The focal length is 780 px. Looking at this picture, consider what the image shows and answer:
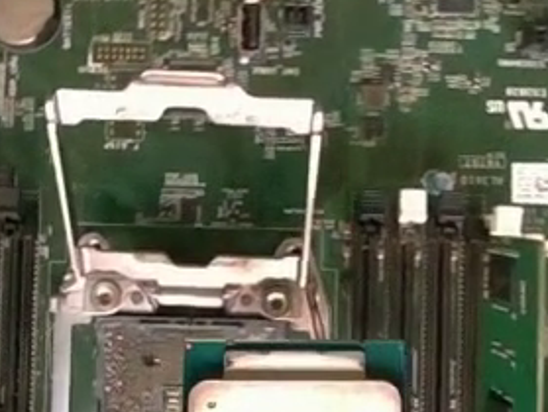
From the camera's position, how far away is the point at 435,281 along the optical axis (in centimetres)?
21.4

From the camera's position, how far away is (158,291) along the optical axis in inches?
8.28

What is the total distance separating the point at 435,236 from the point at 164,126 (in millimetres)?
80

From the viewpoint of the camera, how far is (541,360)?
18.5cm

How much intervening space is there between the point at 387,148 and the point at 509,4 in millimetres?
53

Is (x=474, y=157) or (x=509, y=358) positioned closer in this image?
(x=509, y=358)

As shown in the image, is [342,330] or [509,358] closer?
[509,358]

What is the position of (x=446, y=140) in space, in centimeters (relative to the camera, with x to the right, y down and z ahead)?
(4.8, -1.9, 21.8)

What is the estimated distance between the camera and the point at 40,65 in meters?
0.216

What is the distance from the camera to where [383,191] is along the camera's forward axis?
8.53 inches

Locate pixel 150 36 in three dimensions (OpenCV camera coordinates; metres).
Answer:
(-0.035, -0.048, 0.216)

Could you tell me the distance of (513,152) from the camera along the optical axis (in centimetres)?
21.8

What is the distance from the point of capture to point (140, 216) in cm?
21.7

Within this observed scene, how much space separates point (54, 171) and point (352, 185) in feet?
0.275

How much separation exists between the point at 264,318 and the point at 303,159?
45 mm

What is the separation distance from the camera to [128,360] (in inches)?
8.38

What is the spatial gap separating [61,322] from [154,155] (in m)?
0.052

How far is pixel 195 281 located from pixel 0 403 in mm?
65

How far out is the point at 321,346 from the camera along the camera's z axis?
16.4 cm

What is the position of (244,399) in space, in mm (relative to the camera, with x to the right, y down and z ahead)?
(-6, 38, 156)

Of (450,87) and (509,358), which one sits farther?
(450,87)
